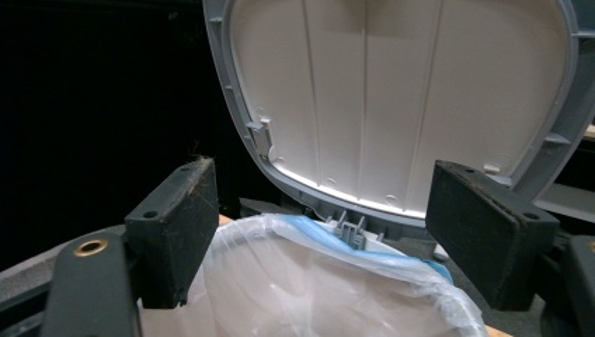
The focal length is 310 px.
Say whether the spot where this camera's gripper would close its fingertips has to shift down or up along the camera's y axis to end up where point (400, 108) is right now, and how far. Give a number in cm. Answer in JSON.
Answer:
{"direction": "up", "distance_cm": 3.9}

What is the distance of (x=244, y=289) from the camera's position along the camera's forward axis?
256 mm

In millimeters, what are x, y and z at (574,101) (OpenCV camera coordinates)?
(113, -27, 123)

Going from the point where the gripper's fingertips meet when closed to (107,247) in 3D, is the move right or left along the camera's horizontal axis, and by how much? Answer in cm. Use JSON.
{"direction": "left", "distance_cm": 4.8}

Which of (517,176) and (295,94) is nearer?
(517,176)

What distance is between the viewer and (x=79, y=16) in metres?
1.00

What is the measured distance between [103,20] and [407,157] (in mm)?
1240

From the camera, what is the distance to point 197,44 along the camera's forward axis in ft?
4.28

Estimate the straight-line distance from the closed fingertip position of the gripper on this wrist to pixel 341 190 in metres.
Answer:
0.12

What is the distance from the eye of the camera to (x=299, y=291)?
0.868ft

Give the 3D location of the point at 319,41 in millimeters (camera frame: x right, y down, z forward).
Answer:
(12, -71, 170)

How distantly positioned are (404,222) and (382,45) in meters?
0.12

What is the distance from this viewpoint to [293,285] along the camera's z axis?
0.27 m

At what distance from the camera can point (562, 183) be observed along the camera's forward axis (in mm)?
1499

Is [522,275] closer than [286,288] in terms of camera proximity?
Yes

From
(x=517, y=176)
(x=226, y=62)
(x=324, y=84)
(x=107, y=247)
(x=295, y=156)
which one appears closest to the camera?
(x=107, y=247)

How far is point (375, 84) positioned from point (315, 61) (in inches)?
1.50

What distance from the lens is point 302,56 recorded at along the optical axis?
0.592 ft

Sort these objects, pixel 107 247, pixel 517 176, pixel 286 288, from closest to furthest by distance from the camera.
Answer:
pixel 107 247, pixel 517 176, pixel 286 288

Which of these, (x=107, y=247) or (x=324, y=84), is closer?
(x=107, y=247)

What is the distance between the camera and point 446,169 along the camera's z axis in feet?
0.30

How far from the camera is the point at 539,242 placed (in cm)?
6.6

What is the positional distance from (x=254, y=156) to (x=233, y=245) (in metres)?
0.07

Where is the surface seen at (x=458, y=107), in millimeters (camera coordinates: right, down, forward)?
(80, -30, 151)

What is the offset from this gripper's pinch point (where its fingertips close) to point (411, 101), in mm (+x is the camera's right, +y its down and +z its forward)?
(52, -42, 50)

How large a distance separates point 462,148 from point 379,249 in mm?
95

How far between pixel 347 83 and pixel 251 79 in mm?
71
